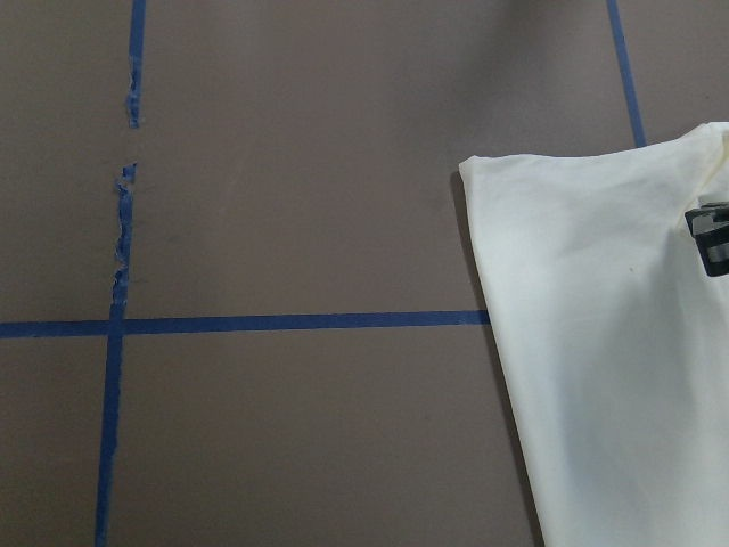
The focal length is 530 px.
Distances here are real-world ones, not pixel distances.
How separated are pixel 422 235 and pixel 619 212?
15.3 centimetres

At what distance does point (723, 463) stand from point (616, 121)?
267 mm

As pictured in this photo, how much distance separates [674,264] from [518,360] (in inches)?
5.76

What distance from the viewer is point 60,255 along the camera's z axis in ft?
1.14

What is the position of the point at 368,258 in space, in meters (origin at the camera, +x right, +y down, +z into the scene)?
(0.002, -0.013, 0.373)

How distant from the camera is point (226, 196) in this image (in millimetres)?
371

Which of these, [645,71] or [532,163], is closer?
[532,163]

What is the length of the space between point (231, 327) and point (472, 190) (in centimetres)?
19.7

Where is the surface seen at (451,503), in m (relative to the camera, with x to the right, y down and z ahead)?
(0.055, 0.145, 0.339)

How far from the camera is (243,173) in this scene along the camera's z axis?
0.38 m

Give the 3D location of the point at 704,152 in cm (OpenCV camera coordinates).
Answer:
(26.7, -9.8, 41.4)

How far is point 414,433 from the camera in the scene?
347mm

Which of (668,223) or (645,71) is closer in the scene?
(668,223)

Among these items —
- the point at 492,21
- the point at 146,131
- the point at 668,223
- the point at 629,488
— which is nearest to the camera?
the point at 629,488

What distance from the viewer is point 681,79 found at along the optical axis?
0.45 metres

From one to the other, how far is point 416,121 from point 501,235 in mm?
109

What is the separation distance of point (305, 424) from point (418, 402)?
0.07 metres

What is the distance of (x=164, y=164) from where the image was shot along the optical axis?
0.37 meters

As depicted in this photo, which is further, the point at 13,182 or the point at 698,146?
the point at 698,146

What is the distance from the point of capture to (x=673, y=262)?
39.6 centimetres

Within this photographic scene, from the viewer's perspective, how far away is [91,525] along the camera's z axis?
310 millimetres

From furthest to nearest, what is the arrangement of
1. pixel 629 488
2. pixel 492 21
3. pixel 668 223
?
1. pixel 492 21
2. pixel 668 223
3. pixel 629 488

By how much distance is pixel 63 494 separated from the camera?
0.31m
